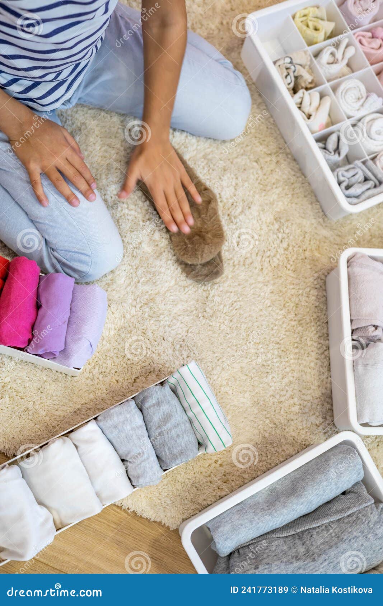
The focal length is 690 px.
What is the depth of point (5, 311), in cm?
95.4
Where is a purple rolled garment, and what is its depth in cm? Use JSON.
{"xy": [84, 325], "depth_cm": 102.1}
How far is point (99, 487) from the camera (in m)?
0.993
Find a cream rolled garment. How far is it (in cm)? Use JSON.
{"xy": [201, 407], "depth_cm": 101.3}
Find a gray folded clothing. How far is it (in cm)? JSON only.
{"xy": [288, 498], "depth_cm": 102.3}
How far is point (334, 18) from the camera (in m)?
1.185
